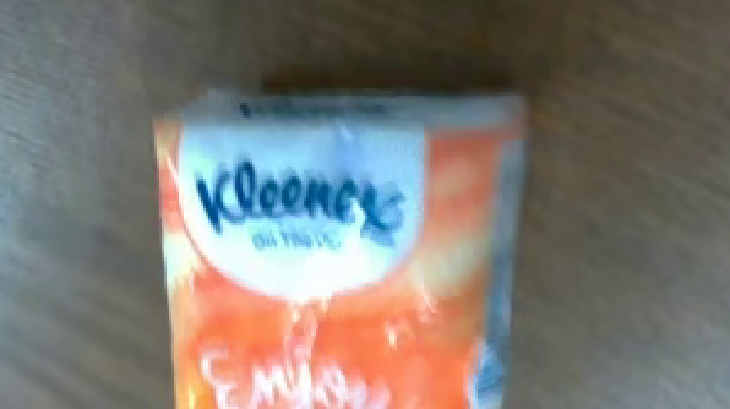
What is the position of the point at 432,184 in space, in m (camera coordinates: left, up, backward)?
(-0.009, 0.002, -0.109)

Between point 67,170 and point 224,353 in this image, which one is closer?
point 224,353

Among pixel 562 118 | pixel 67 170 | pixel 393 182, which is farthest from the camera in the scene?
pixel 67 170

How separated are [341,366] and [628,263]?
0.168 feet

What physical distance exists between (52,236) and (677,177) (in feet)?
0.388

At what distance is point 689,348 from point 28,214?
0.129 metres

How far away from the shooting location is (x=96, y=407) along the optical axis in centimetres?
17.0

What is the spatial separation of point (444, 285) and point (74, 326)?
9.2cm

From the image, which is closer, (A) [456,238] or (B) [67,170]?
(A) [456,238]

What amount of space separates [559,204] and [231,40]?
0.206 ft

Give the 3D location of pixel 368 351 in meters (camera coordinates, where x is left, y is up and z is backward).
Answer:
(0.000, -0.021, -0.116)

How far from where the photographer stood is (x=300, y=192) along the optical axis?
0.112 meters

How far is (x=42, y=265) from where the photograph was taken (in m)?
0.164

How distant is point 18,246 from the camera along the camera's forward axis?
0.164 meters

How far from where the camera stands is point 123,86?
0.488ft

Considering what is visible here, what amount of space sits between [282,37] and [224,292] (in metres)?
0.048

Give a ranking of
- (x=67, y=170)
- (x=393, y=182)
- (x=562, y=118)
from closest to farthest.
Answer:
(x=393, y=182), (x=562, y=118), (x=67, y=170)

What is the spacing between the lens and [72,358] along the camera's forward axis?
16.8cm

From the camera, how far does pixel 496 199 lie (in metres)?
0.115

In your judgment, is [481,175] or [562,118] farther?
[562,118]

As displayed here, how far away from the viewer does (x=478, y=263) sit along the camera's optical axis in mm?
115

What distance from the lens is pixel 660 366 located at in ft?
0.453

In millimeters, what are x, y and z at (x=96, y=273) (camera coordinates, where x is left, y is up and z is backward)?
(56, -14, -161)
